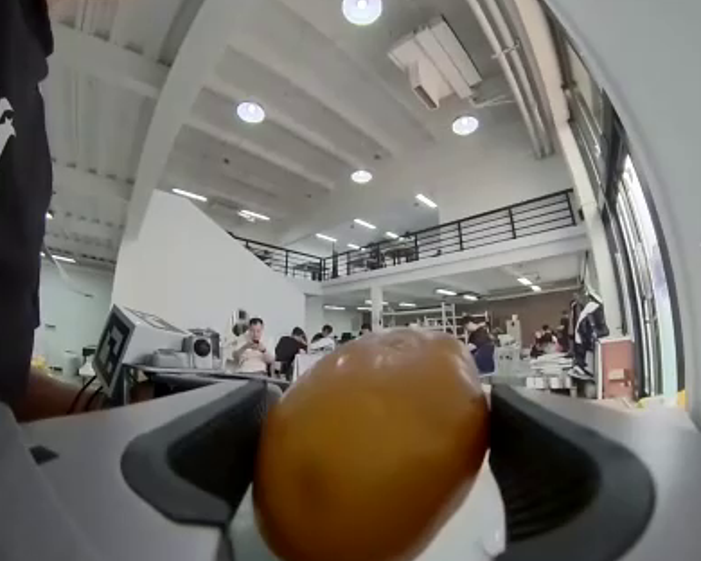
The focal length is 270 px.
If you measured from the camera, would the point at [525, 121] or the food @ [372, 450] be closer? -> the food @ [372, 450]
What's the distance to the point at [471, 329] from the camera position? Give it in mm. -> around 4508 mm
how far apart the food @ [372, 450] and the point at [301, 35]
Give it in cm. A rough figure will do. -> around 521 cm
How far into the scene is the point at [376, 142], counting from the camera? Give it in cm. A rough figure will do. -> around 584 cm
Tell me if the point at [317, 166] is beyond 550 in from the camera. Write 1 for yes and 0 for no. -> 0
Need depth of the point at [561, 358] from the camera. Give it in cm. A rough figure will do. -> around 339 cm
